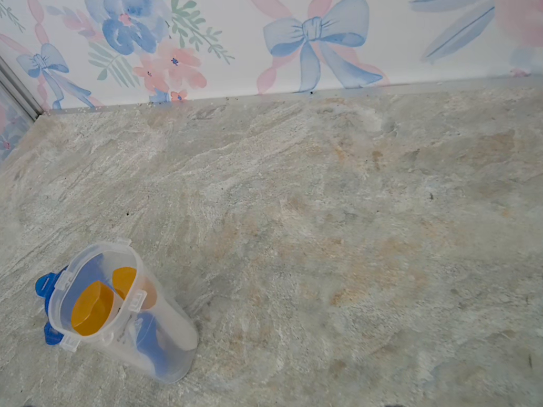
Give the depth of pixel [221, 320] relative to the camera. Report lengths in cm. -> roughly 37.4cm
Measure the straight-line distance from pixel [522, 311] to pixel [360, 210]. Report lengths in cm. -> roughly 16.4cm
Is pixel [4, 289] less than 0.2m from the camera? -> no
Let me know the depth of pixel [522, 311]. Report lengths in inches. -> roughly 13.0in
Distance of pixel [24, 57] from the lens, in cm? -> roughly 69.8cm
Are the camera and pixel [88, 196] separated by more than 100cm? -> no
